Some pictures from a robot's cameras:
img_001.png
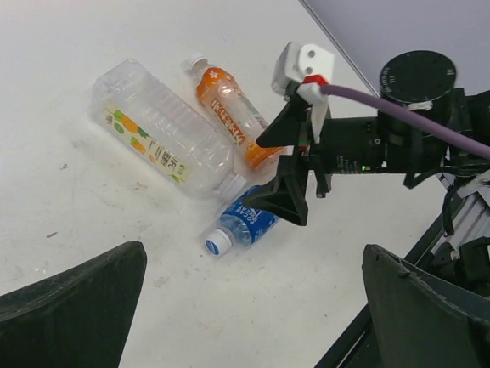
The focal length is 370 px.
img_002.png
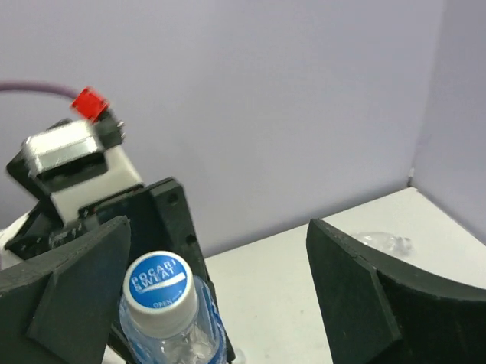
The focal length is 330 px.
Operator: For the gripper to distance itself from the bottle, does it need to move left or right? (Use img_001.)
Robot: Right.
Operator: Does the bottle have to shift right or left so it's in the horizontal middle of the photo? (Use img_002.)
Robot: Right.
